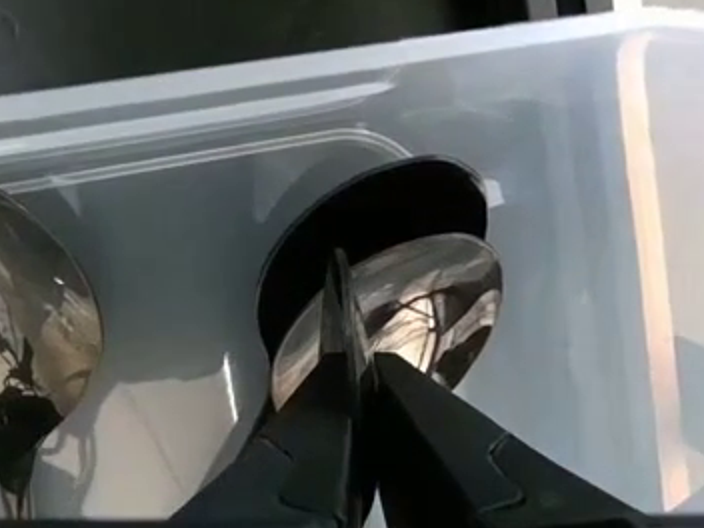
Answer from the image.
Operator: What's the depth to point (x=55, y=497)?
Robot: Around 0.143 m
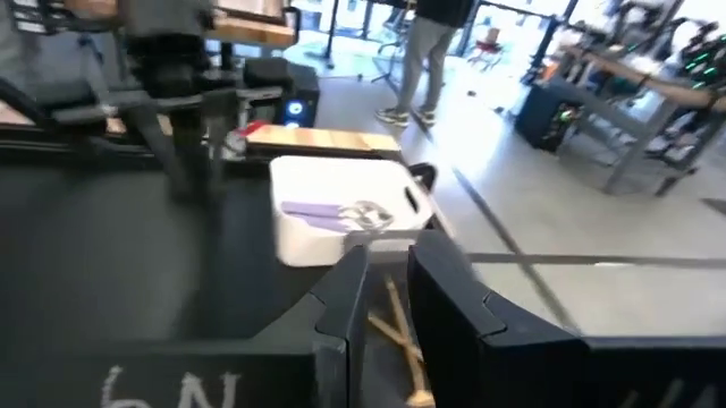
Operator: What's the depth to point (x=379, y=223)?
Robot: Around 0.548 m
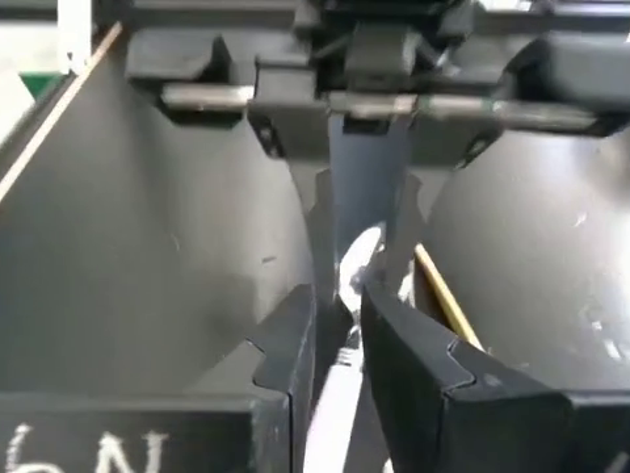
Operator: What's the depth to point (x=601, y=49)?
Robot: Around 0.146 m
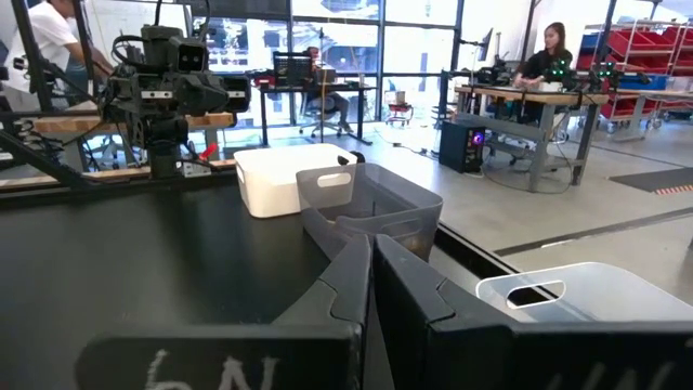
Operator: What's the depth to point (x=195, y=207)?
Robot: Around 0.613 m
